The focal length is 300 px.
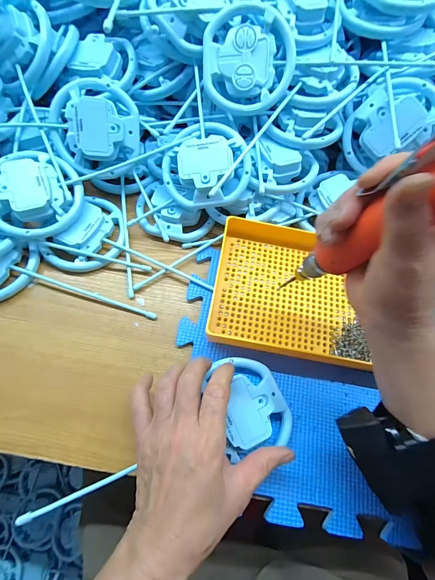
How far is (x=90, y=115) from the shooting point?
334mm

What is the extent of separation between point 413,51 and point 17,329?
0.562 meters

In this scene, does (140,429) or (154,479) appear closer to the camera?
(154,479)

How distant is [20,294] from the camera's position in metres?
0.344

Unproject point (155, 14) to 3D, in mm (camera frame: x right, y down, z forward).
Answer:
(-69, -307, 330)

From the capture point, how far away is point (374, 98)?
0.346 m

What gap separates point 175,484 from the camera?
209 mm

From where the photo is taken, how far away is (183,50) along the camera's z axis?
0.343 meters

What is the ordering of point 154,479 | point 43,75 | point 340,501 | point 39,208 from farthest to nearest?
point 43,75, point 39,208, point 340,501, point 154,479

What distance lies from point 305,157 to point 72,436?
16.15 inches

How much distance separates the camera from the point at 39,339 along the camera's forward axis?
32.1 centimetres

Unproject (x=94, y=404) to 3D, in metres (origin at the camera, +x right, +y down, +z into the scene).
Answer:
(-0.125, 0.116, 0.301)

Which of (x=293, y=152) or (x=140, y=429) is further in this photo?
(x=293, y=152)

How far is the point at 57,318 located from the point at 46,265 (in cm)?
7.2

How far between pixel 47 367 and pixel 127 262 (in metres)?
0.142

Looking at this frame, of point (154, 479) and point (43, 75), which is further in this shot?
point (43, 75)

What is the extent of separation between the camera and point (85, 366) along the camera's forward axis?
31.3 centimetres

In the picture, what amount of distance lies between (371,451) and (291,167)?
0.997ft

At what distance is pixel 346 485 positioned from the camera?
28.4 centimetres

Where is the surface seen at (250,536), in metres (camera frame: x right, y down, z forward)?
(0.048, 0.363, 0.437)

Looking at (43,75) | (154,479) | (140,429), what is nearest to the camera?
(154,479)

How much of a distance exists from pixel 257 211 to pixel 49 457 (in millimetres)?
346

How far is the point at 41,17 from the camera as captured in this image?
0.345 metres
